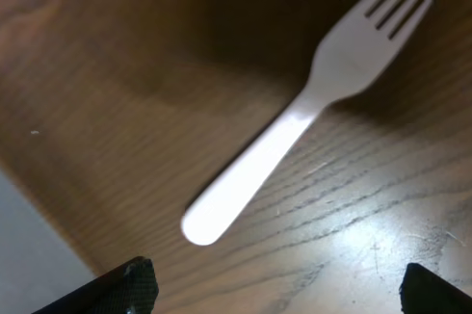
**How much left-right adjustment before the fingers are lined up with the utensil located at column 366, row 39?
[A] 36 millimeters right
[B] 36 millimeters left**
A

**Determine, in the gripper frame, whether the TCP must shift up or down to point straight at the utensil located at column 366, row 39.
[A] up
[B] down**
A

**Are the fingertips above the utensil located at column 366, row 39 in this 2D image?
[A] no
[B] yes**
A

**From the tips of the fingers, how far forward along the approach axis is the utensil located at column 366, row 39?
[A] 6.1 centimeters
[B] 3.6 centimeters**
A

